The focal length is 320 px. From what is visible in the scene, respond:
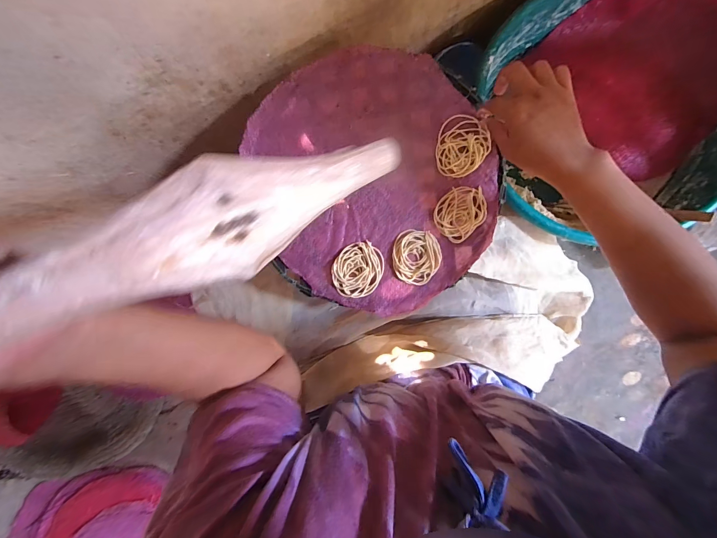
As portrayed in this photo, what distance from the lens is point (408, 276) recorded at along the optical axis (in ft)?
1.490

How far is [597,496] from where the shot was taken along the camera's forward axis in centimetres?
22.9

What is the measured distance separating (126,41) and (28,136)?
7.61 inches

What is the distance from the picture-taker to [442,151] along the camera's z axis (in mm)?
451

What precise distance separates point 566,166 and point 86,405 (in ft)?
3.705

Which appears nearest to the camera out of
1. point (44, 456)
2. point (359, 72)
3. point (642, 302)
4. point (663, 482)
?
point (663, 482)

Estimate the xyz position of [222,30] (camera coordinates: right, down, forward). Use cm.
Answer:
(-16.0, -28.0, 37.9)

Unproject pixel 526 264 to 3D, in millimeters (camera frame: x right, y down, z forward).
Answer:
(283, -7, 542)

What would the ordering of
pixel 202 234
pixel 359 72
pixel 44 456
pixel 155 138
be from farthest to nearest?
pixel 44 456, pixel 155 138, pixel 359 72, pixel 202 234

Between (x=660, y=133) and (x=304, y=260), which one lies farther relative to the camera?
(x=660, y=133)

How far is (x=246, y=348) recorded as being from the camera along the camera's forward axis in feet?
1.061

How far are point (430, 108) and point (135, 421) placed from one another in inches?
38.16

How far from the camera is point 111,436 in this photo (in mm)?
810

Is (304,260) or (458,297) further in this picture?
(458,297)

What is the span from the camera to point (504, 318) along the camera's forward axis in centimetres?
53.3

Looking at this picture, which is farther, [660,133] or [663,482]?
[660,133]

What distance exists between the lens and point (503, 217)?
55.6 cm

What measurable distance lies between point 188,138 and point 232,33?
21.7 centimetres

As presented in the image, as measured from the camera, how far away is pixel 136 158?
1.772 ft

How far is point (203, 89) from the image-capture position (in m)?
0.457

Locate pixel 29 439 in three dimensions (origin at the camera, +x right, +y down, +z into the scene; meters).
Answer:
(-0.852, 0.441, 0.835)

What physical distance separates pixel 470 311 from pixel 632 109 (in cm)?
45.9

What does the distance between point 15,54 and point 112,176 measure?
0.854 ft
